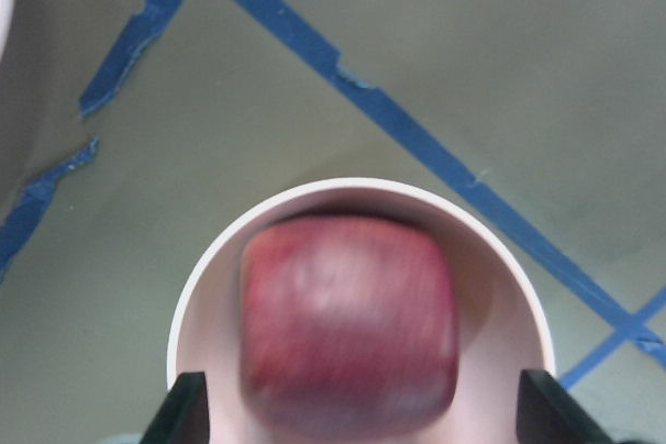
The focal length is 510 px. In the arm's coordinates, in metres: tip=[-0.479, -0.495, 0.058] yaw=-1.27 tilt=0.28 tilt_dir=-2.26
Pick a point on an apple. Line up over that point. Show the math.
Apple: at (350, 334)
Going straight down, the gripper lands at: (360, 386)
Error right in the image ≈ -0.004 m
Error up in the image ≈ 0.021 m
Image right, in the arm's axes = (cos(yaw), sin(yaw)) = (cos(-1.27), sin(-1.27)) = (0.296, -0.955)
Image up, in the arm's axes = (-sin(yaw), cos(yaw)) = (0.955, 0.296)
Move = error right × image right + error up × image up = -0.004 × (0.296, -0.955) + 0.021 × (0.955, 0.296) = (0.019, 0.010) m
New position = tip + move = (-0.479, -0.495) + (0.019, 0.010) = (-0.460, -0.485) m
Length of the move = √(0.019² + 0.010²) = 0.021 m
Lined up to begin with (within 0.02 m)? 0.021 ≥ 0.02, so no
